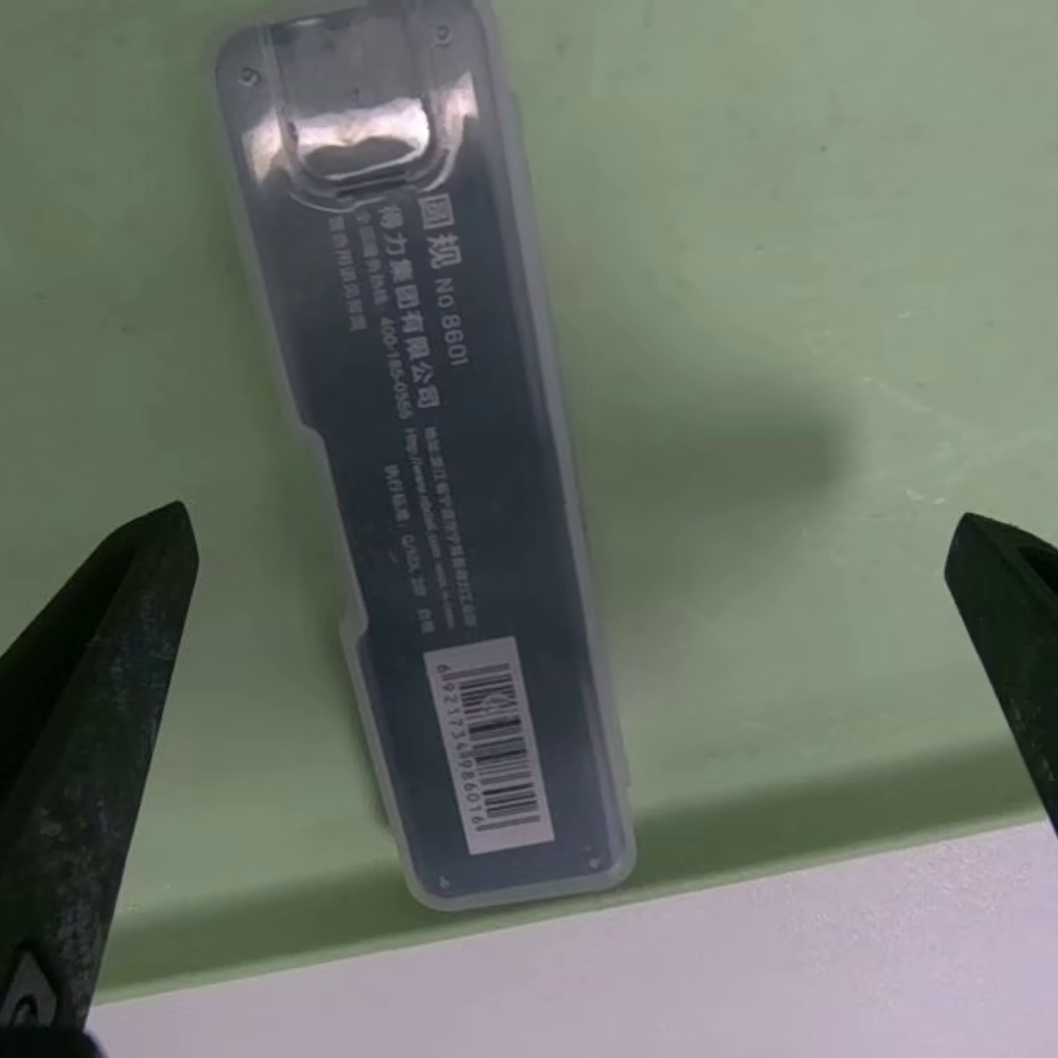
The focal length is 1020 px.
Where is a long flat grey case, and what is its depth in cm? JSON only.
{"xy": [427, 455], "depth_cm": 13.1}
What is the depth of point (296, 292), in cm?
12.4
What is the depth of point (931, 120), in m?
0.132
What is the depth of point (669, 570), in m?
0.153
